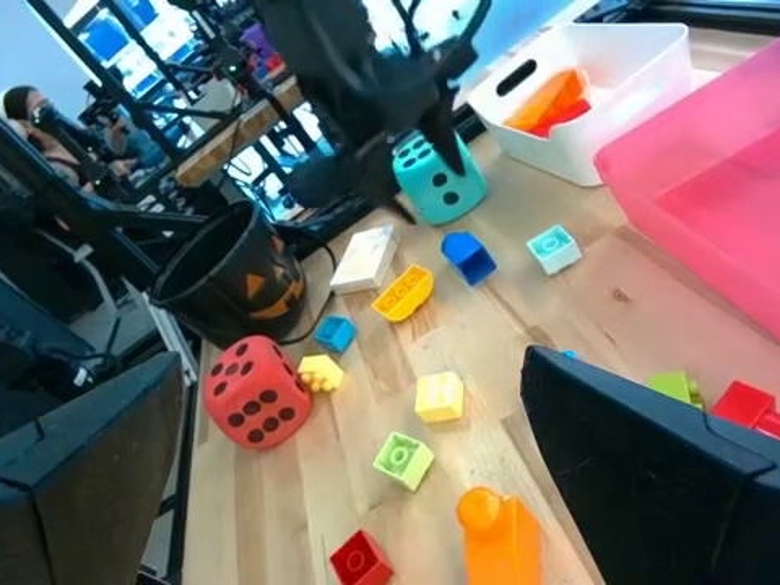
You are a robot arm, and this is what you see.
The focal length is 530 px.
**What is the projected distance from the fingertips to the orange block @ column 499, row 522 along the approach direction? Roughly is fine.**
Roughly 5 inches ahead of the tips.

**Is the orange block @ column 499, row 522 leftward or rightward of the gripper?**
The orange block @ column 499, row 522? right.

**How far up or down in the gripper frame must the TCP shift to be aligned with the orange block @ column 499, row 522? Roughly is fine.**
That's 7 inches down, gripper frame.

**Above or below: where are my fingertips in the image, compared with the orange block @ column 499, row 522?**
The fingertips appear above the orange block @ column 499, row 522 in the image.

